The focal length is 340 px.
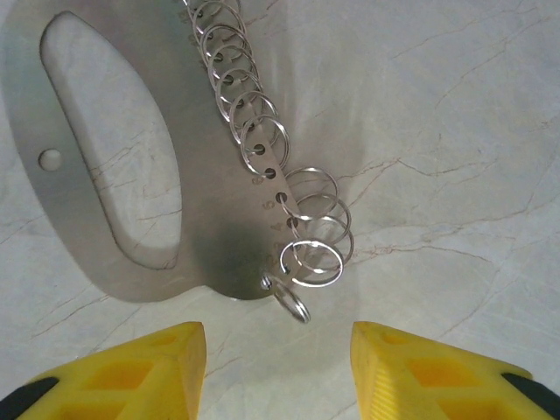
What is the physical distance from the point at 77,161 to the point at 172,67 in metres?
0.05

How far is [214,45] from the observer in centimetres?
13.8

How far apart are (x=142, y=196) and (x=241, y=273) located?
0.150ft

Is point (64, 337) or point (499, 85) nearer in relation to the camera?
point (64, 337)

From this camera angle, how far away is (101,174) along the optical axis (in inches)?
4.87

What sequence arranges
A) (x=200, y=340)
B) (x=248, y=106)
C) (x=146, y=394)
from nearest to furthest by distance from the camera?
(x=146, y=394) < (x=200, y=340) < (x=248, y=106)

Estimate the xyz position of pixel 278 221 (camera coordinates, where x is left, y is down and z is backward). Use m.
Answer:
(-0.001, 0.004, -0.132)

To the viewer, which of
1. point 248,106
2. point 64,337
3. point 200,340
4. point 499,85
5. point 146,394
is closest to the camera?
point 146,394

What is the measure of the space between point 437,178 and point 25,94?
16.4 centimetres

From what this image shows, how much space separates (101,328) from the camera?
116 mm

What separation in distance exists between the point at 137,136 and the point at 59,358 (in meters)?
0.08

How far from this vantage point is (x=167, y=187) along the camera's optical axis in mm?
127

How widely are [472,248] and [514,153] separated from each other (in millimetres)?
50

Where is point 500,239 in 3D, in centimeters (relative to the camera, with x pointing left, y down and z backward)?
(-9.7, 1.2, -14.7)

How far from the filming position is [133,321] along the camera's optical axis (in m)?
0.12

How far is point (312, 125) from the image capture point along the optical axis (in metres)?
0.14

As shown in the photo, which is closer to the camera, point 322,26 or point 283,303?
point 283,303

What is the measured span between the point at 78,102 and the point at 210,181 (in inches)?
2.23

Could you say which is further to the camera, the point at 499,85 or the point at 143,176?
the point at 499,85

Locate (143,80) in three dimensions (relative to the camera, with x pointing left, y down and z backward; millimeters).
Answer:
(51, -50, -131)

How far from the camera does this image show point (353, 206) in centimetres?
13.8

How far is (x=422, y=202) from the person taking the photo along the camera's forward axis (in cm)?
14.3

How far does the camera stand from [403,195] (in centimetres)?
14.2
